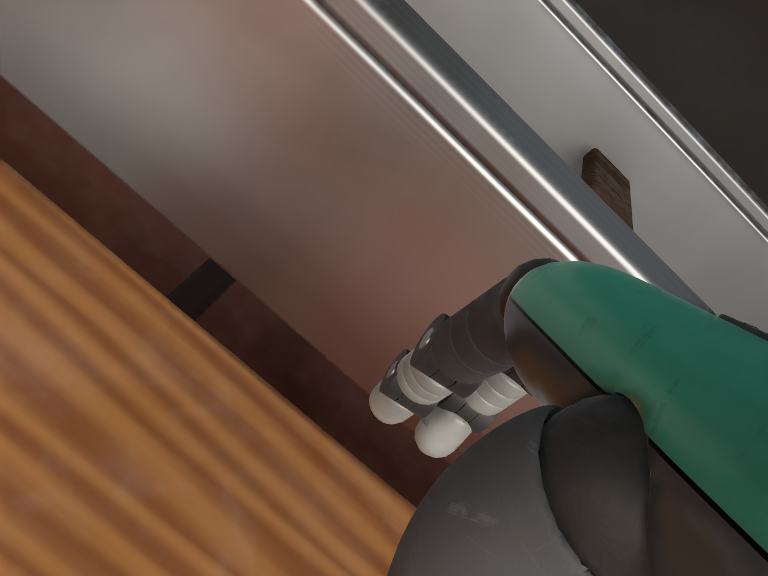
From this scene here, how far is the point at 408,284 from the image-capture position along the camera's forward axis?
0.640 m

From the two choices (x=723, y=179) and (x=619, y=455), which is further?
(x=723, y=179)

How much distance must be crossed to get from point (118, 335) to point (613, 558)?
0.310 metres

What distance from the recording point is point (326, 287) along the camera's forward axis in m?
0.674

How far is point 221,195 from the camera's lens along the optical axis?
652mm

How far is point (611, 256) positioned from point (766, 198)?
12.869 ft

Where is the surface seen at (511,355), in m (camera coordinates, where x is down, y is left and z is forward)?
(0.015, -0.029, 0.140)

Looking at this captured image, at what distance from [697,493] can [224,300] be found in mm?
1445

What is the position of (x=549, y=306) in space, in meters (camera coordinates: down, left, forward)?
(0.004, -0.035, 0.130)

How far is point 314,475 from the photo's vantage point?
1.211 feet

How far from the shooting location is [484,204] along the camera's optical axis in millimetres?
569

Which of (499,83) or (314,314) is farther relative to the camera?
(499,83)

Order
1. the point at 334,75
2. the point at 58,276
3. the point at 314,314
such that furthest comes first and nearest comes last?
1. the point at 314,314
2. the point at 334,75
3. the point at 58,276

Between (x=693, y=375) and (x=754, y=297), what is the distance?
1.640 m

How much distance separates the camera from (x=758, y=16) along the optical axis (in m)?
3.331

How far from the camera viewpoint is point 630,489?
0.085m

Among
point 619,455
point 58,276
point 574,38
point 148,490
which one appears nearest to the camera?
point 619,455

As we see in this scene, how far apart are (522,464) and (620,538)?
1.7 centimetres

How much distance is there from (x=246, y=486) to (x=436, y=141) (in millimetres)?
344

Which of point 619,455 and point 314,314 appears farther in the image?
point 314,314

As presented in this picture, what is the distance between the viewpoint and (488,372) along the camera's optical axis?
7.38 inches

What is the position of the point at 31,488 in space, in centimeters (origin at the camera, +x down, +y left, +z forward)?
(8.8, 15.5, 27.1)

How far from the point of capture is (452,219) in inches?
23.09
